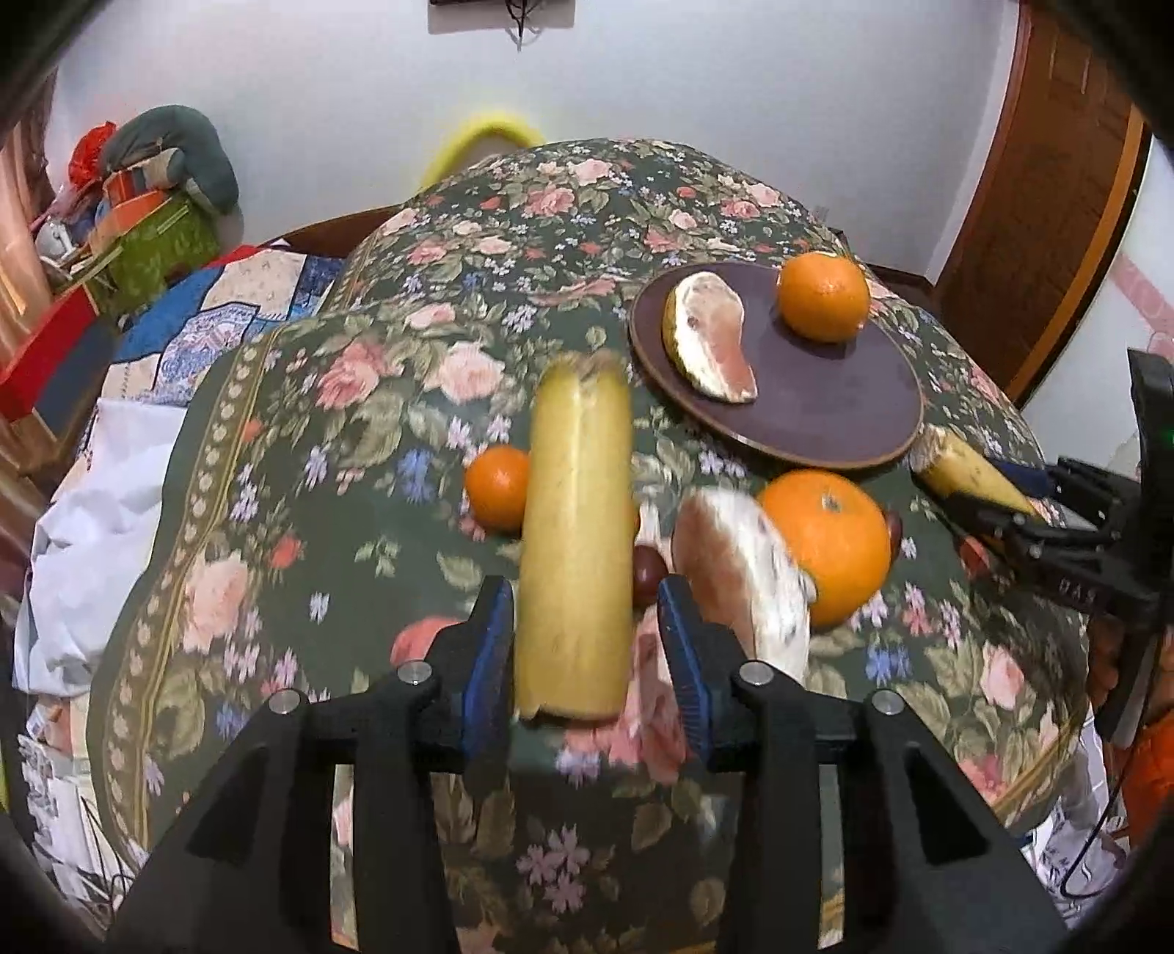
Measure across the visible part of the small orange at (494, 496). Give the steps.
Physical size ~ 3.5 cm
Opposite edges: (490, 534), (500, 444)
Size in pixels = sqrt((500 - 490)**2 + (534 - 444)**2) = 91 px
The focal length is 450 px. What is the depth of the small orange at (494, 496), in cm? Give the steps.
Depth = focal length * physical size / size in pixels = 450 * 3.5 / 91 = 17.3 cm
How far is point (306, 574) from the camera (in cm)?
15.3
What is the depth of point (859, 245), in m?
1.591
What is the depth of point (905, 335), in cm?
30.9
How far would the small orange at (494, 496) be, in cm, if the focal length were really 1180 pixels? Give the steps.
Depth = focal length * physical size / size in pixels = 1180 * 3.5 / 91 = 45.4 cm
